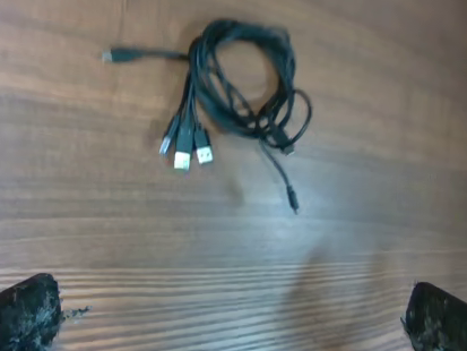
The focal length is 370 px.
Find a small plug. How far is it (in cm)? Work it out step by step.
Position in the image: (204, 148)
Edges: (198, 126), (206, 163)
Apparent size = sqrt((206 - 198)^2 + (163 - 126)^2) = 38 px
Real size ≈ 3.3 cm
Distance from the camera = focal length * real size / apparent size = 370 * 3.3 / 38 = 32.1 cm
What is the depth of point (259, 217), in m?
0.36
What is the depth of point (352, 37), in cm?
42.9
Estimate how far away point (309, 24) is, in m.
0.39
